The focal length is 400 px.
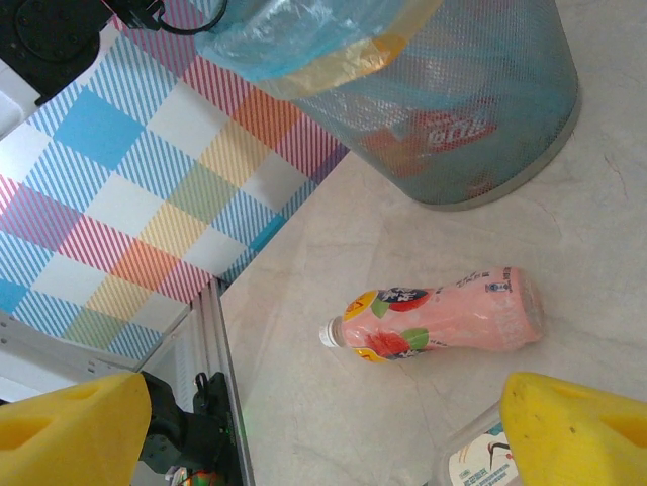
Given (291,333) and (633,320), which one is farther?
(291,333)

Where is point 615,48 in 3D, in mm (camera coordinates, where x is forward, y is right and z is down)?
(385, 290, -192)

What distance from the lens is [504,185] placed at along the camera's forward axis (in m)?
0.39

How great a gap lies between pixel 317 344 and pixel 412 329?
17.8cm

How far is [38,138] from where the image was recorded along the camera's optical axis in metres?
0.54

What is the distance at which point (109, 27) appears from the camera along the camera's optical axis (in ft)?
1.63

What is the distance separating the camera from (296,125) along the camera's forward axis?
2.126 feet

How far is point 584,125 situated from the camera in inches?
14.59

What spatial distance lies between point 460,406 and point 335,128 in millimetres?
267

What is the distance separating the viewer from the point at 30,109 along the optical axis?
0.28 meters

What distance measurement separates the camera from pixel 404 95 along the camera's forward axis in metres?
0.30

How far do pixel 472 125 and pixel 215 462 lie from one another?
0.48m

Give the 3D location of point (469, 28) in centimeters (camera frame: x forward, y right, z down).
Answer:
(25.9, 9.9, -14.2)

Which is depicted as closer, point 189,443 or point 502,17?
point 502,17

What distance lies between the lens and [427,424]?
1.137 ft

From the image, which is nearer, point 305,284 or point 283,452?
point 283,452

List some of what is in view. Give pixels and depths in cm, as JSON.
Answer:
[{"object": "pink bottle", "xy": [435, 324], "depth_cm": 32.4}]

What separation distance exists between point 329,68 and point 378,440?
326mm
